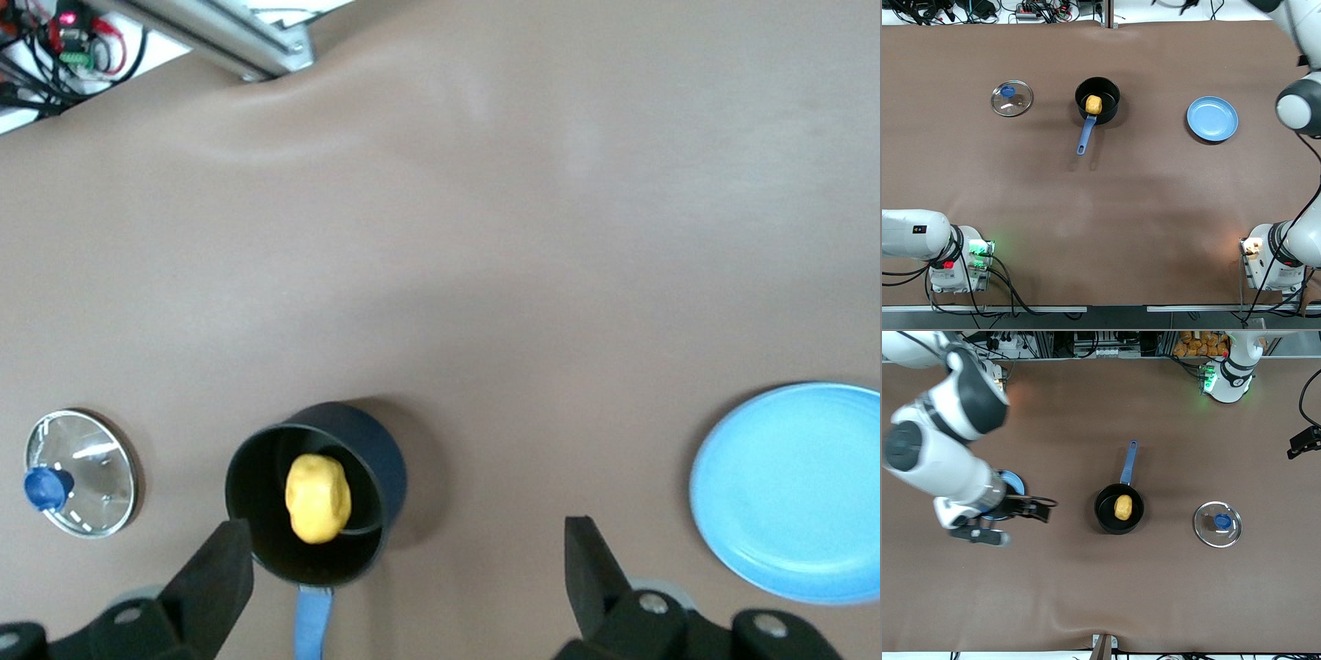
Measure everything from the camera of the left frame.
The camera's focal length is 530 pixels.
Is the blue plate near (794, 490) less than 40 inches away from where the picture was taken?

yes

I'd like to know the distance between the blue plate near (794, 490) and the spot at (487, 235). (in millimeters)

357

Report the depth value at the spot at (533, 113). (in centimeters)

47.3

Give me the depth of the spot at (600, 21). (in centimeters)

44.7

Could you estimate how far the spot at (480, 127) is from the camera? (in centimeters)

48.7

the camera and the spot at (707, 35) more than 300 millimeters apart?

yes

